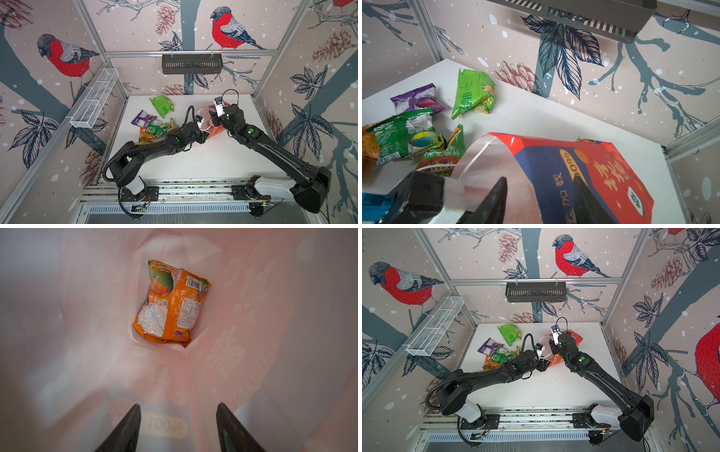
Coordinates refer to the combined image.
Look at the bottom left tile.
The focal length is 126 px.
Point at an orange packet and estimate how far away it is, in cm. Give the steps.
Position in the image: (170, 303)
Endpoints: (146, 298), (198, 315)
Apparent size = sqrt((198 - 146)^2 + (315 - 298)^2) = 55 px
Actual size: about 11.7 cm
Depth = focal length * actual size / apparent size = 126 * 11.7 / 55 = 26.8 cm
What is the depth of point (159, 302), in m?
0.261
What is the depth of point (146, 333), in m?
0.271
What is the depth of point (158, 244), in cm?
23.6
